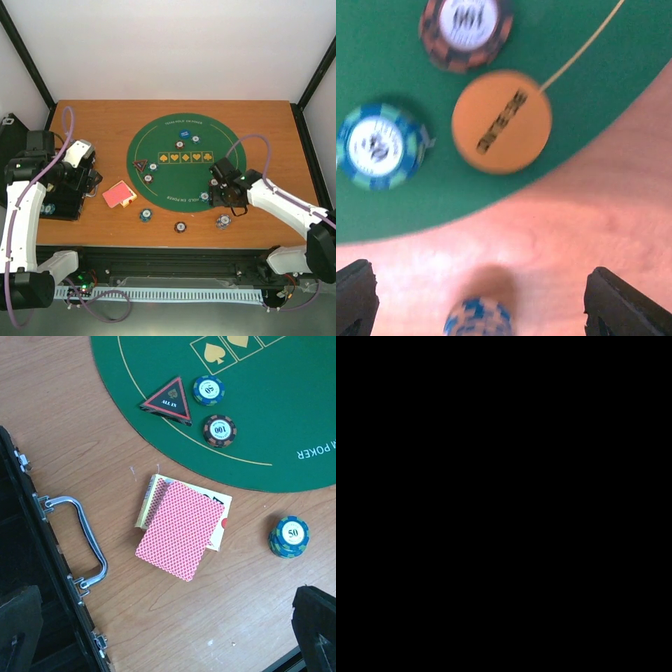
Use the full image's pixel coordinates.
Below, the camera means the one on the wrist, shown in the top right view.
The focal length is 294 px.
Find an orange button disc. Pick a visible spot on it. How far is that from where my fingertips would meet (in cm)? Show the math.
Where the fingertips would meet: pixel (482, 280), depth ≈ 9.5 cm
Orange button disc: pixel (501, 122), depth ≈ 14.6 cm
Forward = object depth - fingertip depth = 14.6 - 9.5 = 5.1 cm
Right of the fingertips ≈ 1.0 cm
Down from the fingertips ≈ -6.1 cm
Straight-line distance = √(forward² + right² + down²) = √(5.1² + 1.0² + (-6.1)²) = 8.0 cm
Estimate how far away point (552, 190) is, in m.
0.16
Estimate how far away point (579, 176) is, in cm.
15.4
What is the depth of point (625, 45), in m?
0.14
